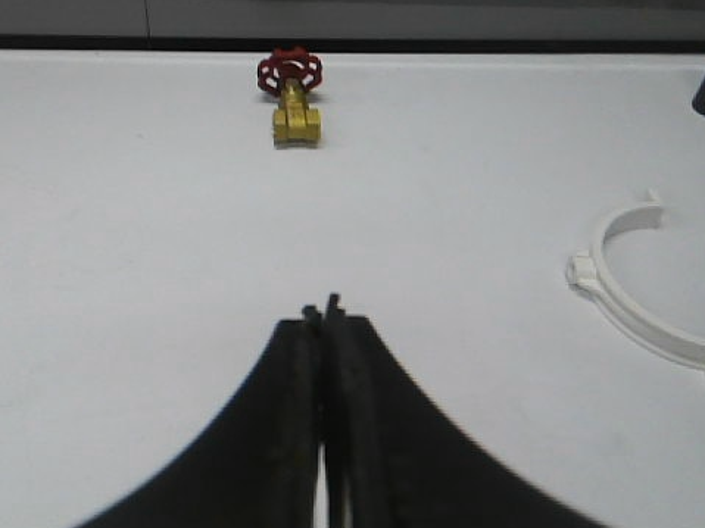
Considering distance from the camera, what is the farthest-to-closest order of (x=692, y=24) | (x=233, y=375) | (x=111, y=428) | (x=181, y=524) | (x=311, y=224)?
(x=692, y=24) > (x=311, y=224) > (x=233, y=375) > (x=111, y=428) > (x=181, y=524)

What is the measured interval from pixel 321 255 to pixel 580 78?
1.057ft

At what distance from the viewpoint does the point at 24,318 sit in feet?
1.318

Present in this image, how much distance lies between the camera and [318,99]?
1.891 ft

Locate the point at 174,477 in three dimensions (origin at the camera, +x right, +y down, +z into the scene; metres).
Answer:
(-0.018, 0.021, 0.074)

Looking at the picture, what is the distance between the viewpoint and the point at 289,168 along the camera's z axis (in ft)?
1.688

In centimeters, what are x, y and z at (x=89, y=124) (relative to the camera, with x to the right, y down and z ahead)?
(-19.6, -10.4, 52.4)

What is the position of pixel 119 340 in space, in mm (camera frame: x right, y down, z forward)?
(-128, 42, 399)

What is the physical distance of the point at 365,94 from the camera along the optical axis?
1.923 feet

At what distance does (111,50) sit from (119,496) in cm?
39.2

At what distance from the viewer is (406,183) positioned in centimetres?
51.7

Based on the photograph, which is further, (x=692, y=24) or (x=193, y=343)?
(x=692, y=24)

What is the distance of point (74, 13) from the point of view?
567mm

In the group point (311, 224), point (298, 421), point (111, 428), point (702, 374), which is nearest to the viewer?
point (298, 421)

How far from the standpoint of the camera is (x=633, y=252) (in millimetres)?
492

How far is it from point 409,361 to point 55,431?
0.188 m

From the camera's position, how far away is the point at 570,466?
38.0 cm

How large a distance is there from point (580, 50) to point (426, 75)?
160mm

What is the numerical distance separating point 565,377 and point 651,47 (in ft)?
1.331

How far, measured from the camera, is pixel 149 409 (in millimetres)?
373

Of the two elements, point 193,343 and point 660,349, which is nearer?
point 193,343

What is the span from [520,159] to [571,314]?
0.149 metres

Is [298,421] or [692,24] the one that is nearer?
[298,421]
